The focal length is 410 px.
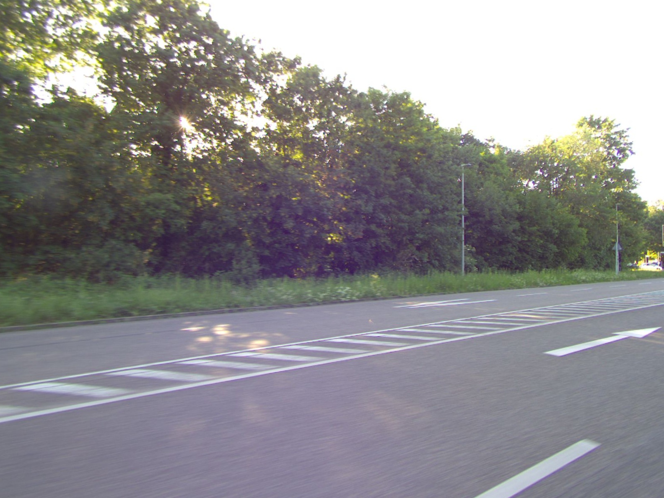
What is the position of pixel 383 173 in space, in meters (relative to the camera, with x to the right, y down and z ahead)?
(3.36, -4.74, 27.32)

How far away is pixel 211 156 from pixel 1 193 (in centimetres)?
965

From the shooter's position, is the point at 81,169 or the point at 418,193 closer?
the point at 81,169

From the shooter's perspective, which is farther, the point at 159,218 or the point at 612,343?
the point at 159,218

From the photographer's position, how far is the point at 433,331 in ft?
26.6

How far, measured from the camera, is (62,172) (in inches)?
619

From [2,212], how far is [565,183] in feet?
170

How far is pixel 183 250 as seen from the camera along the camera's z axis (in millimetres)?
20764

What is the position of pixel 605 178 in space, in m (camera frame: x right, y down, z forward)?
(42.17, -10.42, 65.82)

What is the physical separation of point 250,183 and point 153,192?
238 inches

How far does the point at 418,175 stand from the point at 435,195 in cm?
192

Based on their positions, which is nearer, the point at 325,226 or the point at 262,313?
the point at 262,313

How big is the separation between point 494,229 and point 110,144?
1216 inches

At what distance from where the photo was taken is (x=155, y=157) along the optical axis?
21.5 m

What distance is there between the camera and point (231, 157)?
73.5ft

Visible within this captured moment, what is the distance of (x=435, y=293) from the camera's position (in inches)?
764

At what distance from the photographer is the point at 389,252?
2920 cm

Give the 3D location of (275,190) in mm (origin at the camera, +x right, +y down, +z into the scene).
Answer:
(-2830, -2764, 20298)

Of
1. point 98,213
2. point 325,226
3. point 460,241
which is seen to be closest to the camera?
point 98,213

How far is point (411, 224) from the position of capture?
2869 cm

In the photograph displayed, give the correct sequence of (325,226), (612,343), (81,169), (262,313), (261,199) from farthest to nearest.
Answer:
(325,226), (261,199), (81,169), (262,313), (612,343)

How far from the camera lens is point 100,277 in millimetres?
16434

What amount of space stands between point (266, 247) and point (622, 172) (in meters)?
53.0
